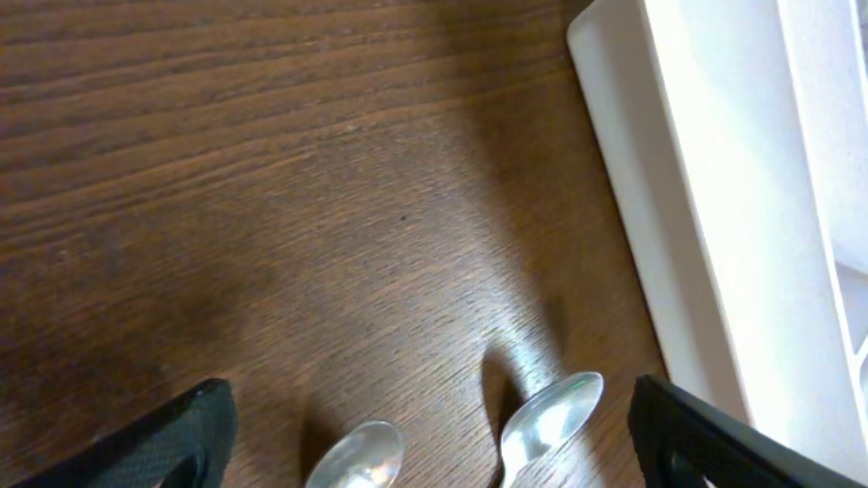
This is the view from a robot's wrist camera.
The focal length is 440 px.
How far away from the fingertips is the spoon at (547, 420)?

2.7 inches

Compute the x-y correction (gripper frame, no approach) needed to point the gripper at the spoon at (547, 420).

1.5 inches to the right, then 1.7 inches down

